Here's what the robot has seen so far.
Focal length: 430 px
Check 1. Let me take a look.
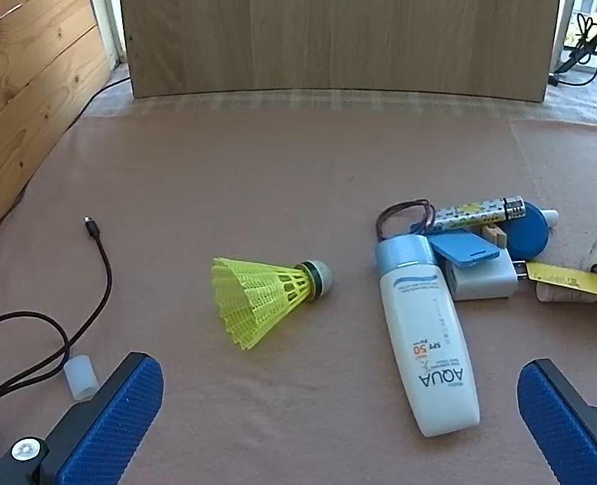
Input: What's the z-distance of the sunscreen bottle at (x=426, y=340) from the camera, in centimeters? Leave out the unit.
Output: 25.3
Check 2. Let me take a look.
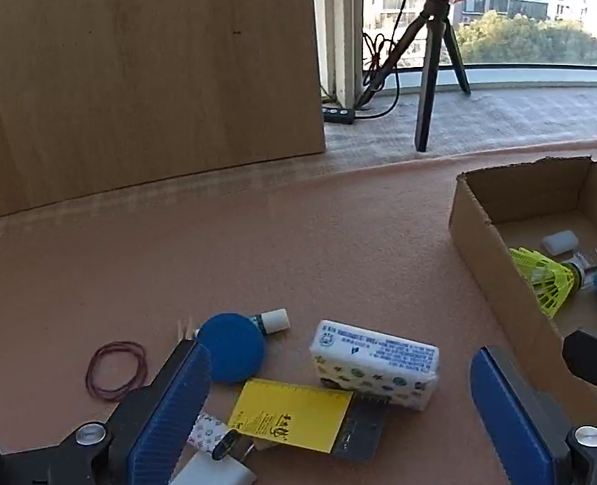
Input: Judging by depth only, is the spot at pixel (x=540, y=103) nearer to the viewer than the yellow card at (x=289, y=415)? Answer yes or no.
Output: no
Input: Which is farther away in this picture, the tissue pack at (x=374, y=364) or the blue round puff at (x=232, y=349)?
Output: blue round puff
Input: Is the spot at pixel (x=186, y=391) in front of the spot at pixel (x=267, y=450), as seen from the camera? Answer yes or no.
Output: yes
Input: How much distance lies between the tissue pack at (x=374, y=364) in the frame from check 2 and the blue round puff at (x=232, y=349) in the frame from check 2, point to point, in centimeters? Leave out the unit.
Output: 10.4
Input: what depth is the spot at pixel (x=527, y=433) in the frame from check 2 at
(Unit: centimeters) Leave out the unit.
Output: 7.4
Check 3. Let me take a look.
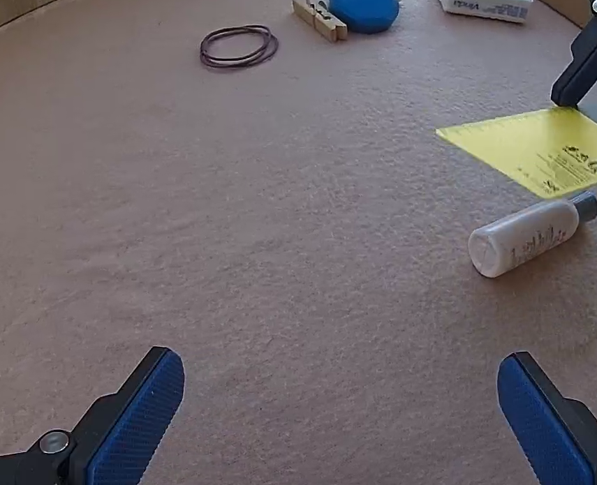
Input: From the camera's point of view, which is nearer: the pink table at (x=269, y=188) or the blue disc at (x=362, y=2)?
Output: pink table
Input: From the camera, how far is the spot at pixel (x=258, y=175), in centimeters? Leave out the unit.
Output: 20.0
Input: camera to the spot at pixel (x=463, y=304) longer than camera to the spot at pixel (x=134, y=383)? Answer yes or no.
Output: yes
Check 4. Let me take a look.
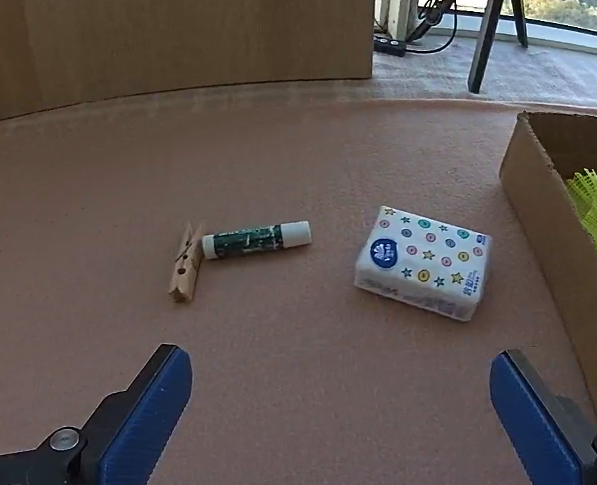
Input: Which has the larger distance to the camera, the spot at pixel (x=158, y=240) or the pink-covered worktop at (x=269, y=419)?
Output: spot at pixel (x=158, y=240)
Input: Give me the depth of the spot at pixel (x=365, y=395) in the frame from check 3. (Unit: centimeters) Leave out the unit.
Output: 14.2
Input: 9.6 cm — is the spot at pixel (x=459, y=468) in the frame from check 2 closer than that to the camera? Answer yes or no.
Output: no
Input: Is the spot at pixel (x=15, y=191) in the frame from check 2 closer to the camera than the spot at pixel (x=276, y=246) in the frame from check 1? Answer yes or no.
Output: no
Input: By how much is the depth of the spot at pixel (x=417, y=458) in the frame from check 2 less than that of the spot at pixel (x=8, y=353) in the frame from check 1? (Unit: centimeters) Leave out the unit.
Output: 4.8
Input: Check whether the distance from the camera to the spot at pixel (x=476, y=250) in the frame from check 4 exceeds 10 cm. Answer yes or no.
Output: yes
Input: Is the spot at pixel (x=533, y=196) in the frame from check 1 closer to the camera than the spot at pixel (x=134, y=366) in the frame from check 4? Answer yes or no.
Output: no
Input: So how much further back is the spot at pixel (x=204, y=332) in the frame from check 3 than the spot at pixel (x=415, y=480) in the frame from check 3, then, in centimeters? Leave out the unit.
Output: 3.4
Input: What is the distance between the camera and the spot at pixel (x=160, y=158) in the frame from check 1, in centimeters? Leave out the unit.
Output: 43.8
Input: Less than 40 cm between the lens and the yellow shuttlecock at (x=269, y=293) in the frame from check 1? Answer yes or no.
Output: yes
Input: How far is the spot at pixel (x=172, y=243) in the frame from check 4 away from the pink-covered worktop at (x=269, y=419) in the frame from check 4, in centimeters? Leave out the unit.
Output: 14.1
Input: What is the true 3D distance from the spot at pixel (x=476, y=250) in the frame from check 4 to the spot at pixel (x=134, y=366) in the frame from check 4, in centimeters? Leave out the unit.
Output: 21.5
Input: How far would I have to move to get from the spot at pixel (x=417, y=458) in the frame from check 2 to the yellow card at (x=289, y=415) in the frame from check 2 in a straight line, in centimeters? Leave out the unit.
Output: 8.6
